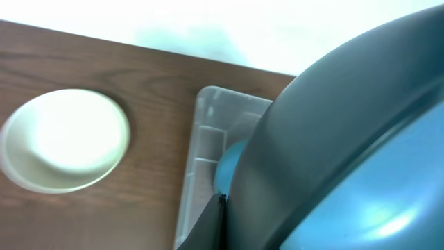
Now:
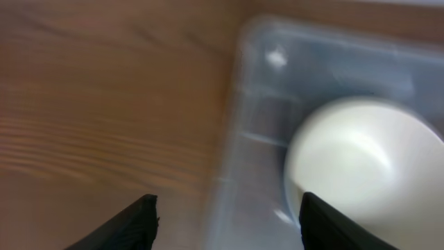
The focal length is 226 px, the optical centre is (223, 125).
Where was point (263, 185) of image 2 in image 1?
[199, 190]
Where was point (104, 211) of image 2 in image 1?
[58, 230]
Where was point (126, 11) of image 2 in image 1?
[76, 56]
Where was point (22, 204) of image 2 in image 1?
out of view
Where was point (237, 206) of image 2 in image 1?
[181, 208]
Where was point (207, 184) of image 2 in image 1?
[156, 194]
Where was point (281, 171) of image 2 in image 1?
[211, 179]
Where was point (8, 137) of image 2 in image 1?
out of view
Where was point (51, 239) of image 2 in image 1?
out of view
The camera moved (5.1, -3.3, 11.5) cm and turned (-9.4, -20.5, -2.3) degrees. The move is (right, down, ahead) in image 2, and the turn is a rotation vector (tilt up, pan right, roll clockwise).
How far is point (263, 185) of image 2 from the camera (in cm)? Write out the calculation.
Match in image 1: (199, 190)
Lens distortion: small
Without the rotation = (199, 190) rotated by (9.4, 20.5, 2.3) degrees = (279, 153)
Parallax in y = 153 − 185 = -32 px
Pixels from centre = 153 − 125 = 28 px
Depth = (focal length × move down − pixels from centre × move ahead) ÷ parallax = (226 × (-3.3) − 28 × 11.5) ÷ (-32) = (-745.8 − 322) ÷ (-32) = -1067.8 ÷ (-32) = 33.4 cm
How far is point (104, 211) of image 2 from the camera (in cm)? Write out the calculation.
Match in image 1: (58, 230)
Lens distortion: small
Without the rotation = (58, 230) rotated by (9.4, 20.5, 2.3) degrees = (162, 171)
Parallax in x = 162 − 104 = 58 px
Pixels from centre = 162 − 223 = -61 px
Depth = (focal length × move right − pixels from centre × move ahead) ÷ parallax = (226 × 5.1 − (-61) × 11.5) ÷ 58 = (1152.6 − (-701.5)) ÷ 58 = 1854.1 ÷ 58 = 32.0 cm
